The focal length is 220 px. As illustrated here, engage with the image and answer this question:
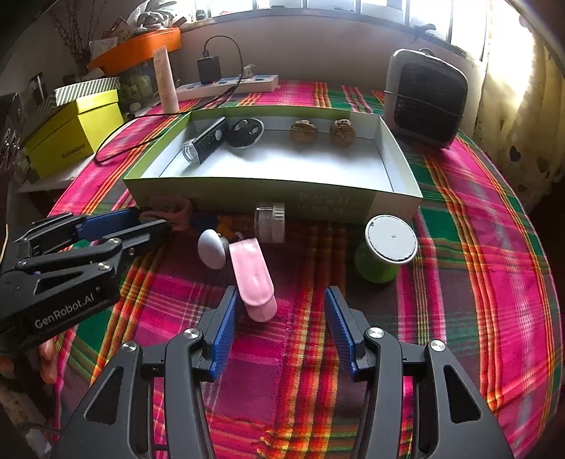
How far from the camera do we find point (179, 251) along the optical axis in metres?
0.148

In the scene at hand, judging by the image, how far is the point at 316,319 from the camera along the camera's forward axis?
11.7cm

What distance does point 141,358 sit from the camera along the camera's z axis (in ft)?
0.193

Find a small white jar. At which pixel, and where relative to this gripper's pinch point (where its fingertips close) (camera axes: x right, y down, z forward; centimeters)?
[271,222], offset (-0.7, -4.5, 0.2)

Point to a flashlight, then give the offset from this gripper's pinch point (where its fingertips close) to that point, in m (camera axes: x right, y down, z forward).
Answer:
[203, 143], offset (-0.082, -0.134, 0.073)

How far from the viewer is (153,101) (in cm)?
43.1

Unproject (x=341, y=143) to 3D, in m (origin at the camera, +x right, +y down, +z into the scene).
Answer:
(0.066, -0.102, 0.216)

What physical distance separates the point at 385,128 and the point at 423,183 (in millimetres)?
72

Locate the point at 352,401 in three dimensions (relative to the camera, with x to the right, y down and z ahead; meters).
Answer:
(0.038, 0.088, 0.087)

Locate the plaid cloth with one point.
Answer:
[477, 247]

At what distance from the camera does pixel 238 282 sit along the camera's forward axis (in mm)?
109

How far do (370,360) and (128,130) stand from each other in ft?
1.646

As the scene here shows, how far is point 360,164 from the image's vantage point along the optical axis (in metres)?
0.203

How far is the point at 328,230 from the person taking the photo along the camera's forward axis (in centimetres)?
15.5

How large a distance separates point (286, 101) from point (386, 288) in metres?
0.343

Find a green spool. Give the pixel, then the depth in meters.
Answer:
(383,252), 0.107 meters

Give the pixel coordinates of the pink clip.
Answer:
[253, 279]

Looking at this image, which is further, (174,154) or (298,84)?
(298,84)

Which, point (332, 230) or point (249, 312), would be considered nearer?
point (249, 312)

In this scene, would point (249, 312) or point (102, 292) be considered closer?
point (102, 292)

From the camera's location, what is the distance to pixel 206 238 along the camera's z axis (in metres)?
0.127

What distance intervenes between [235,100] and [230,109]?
0.151m
